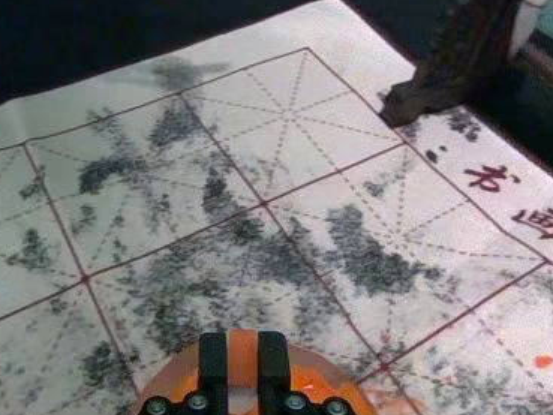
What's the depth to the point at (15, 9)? ~39.4 centimetres.
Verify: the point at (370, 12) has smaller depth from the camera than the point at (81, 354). No.
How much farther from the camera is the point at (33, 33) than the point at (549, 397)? ~12.0 centimetres.
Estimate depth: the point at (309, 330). ~27.2 centimetres.
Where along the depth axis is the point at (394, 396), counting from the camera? ~25.9 centimetres.
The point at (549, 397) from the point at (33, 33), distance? ~35.9 centimetres.
